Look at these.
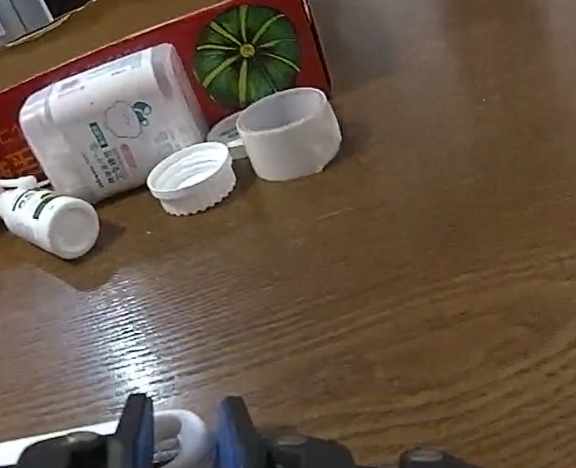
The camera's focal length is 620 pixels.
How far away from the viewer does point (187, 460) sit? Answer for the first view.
about 0.142 m
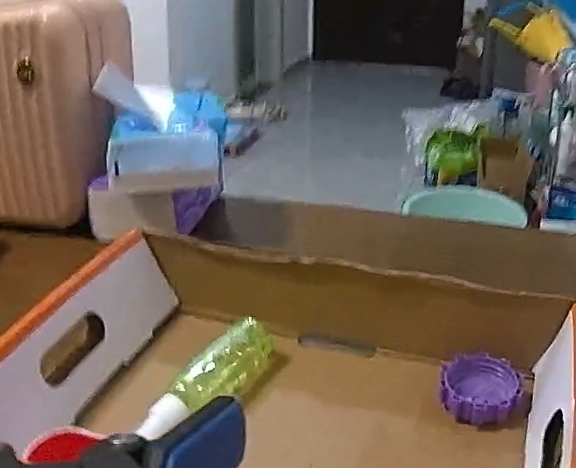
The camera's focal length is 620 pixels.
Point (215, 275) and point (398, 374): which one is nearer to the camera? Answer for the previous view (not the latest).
point (398, 374)
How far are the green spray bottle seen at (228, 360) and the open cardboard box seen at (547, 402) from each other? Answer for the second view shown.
about 0.198 m
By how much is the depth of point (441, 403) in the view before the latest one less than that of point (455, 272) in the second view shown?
0.364 m
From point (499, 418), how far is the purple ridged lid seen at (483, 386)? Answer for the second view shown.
about 0.023 m
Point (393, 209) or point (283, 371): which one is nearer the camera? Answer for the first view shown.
point (283, 371)
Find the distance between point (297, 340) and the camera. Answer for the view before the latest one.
about 0.192 m
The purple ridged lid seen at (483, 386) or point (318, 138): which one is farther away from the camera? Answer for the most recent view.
point (318, 138)
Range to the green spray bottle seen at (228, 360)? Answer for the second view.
about 0.387 m
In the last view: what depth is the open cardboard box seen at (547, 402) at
about 0.324 m
